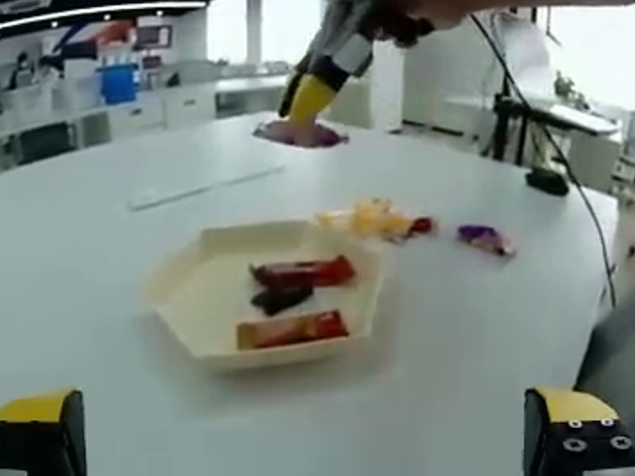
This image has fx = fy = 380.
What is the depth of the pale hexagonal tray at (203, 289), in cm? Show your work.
Real size ~ 20.7 cm
Edge pixels: (155, 308), (382, 279)
Apparent size = sqrt((382 - 155)**2 + (308 - 279)**2) = 229 px
Distance = focal length * real size / apparent size = 380 * 20.7 / 229 = 34.3 cm
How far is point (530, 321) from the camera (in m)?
0.30
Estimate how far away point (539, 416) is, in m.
0.09
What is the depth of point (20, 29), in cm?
441.5
